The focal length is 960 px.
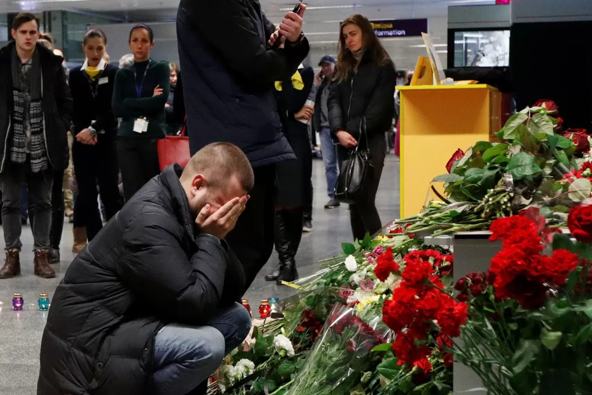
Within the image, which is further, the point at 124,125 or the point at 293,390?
the point at 124,125

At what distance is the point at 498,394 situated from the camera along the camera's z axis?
1.68 metres

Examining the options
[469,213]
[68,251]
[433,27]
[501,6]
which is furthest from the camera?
[433,27]

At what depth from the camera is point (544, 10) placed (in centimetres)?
1163

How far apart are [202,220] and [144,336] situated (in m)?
0.33

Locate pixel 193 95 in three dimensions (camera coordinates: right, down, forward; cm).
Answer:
(-33, -33, 308)

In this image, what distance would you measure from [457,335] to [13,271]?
457 centimetres

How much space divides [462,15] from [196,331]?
11.0 metres

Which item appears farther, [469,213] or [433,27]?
[433,27]

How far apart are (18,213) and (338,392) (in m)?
3.79

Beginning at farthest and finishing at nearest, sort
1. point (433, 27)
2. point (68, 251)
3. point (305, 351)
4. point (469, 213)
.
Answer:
point (433, 27) > point (68, 251) > point (305, 351) > point (469, 213)

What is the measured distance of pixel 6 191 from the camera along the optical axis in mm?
5562

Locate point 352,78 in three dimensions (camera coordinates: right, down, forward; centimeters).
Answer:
(32, -68, 555)

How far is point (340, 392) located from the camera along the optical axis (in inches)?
90.9

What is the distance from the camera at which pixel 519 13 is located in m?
11.7

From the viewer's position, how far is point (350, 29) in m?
5.41

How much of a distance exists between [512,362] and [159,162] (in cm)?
458

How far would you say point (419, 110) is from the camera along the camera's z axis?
5.12 meters

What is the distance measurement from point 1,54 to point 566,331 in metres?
4.65

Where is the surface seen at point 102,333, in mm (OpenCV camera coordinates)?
(-486, 342, 2411)

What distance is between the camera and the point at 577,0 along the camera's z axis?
11332mm

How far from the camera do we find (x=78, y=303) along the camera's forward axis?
243 cm

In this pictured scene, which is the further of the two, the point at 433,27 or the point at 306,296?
the point at 433,27
